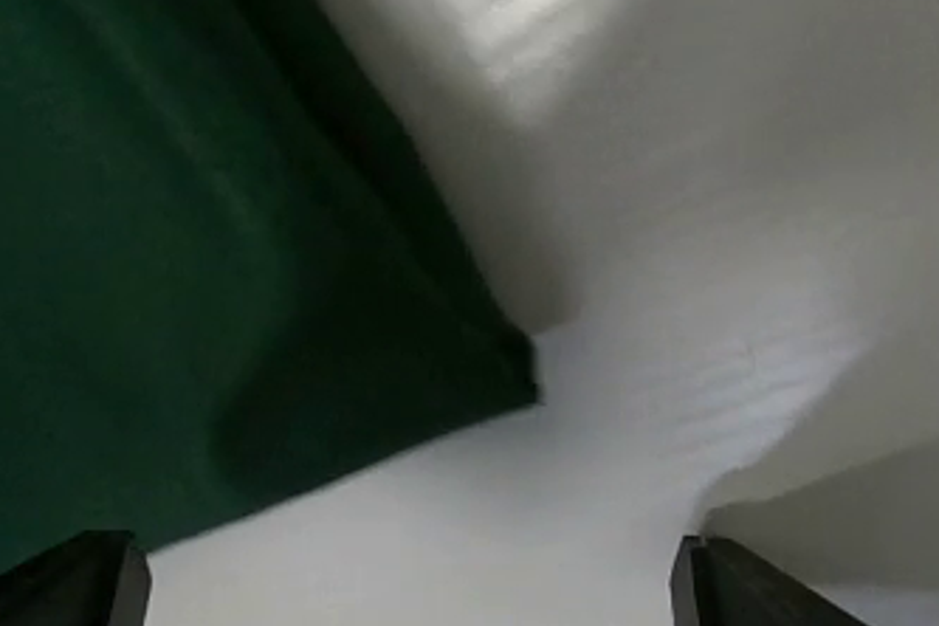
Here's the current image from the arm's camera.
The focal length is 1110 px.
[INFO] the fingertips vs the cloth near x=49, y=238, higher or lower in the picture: lower
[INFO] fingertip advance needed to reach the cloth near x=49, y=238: 0.043 m
